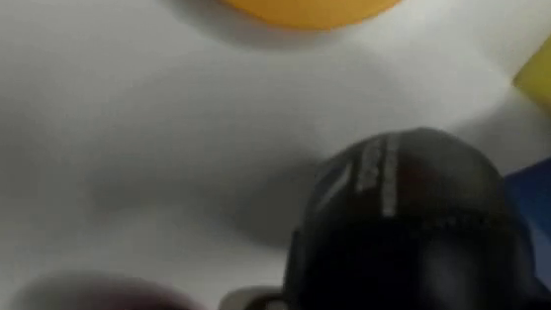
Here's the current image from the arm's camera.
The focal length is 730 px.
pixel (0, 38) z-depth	19.2cm
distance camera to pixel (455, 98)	20.8cm
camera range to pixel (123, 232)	21.3cm
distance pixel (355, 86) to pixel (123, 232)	8.0cm
